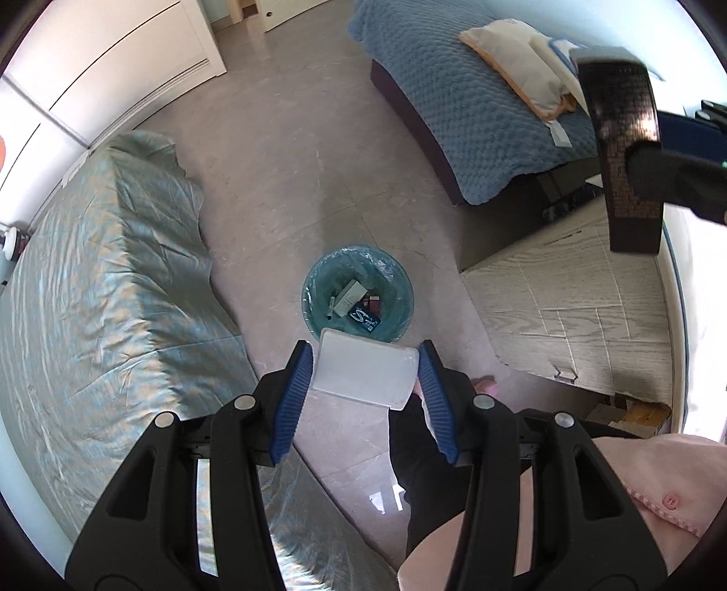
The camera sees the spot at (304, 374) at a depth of 101 mm.
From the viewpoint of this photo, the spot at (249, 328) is 814 mm away.
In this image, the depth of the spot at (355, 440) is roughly 805 mm.
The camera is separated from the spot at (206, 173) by 860 mm.
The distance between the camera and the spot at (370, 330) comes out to 776 mm.
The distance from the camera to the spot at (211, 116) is 893 mm.
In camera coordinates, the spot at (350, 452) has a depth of 799 mm.
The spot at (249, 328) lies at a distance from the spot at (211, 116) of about 890 mm.
